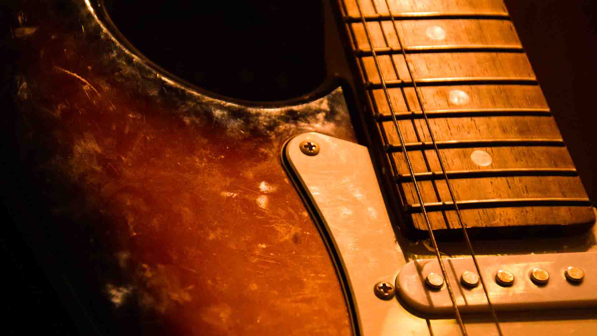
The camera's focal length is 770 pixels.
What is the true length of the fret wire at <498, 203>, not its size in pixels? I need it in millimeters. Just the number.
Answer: 56
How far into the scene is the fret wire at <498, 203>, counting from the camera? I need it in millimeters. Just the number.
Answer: 234
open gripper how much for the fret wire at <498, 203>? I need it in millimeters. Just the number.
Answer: 2
